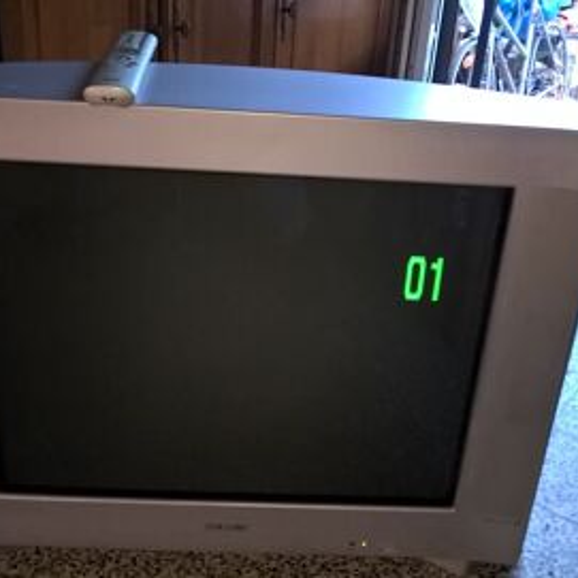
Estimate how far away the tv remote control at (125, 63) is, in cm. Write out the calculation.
Edges: (137, 29), (105, 105)
Physical span across the line of sight ~ 8.7 cm
Span in the image = sqrt((137 - 105)**2 + (105 - 29)**2) = 82 px
Focal length ~ 810 px
Depth = focal length * physical span / span in the image = 810 * 8.7 / 82 = 85.9 cm
